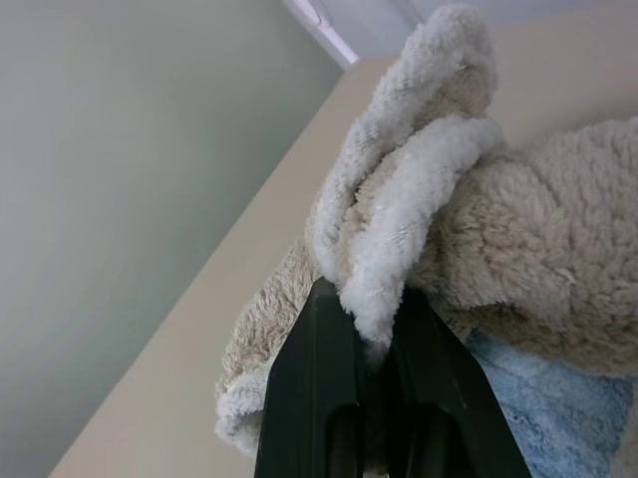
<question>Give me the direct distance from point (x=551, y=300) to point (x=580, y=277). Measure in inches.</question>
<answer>They're about 0.2 in apart.</answer>
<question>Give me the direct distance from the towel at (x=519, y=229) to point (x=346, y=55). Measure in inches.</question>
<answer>They're about 35.1 in apart.</answer>
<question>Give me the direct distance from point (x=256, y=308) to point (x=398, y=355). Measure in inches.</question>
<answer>They're about 2.1 in apart.</answer>
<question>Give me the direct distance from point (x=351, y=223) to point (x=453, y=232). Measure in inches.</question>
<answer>They're about 0.7 in apart.</answer>
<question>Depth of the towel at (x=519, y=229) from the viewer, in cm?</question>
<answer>That's 6.5 cm.</answer>
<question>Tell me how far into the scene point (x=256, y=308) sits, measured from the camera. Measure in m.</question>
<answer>That's 0.106 m.</answer>
